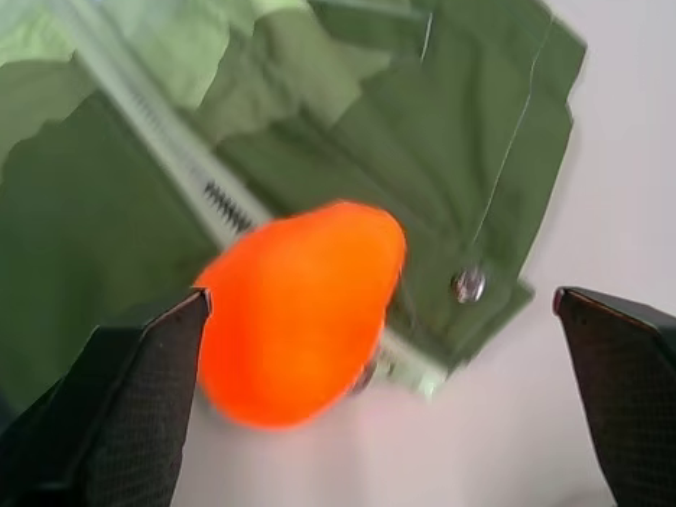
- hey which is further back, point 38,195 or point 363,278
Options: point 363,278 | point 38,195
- point 38,195
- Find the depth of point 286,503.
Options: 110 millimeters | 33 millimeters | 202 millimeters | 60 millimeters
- 202 millimeters
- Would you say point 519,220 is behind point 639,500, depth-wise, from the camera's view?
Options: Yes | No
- Yes
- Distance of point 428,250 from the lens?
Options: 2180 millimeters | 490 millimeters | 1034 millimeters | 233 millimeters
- 233 millimeters
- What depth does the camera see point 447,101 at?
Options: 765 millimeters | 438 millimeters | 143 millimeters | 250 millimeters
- 250 millimeters
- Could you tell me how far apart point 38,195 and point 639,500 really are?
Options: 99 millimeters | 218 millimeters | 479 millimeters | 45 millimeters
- 218 millimeters
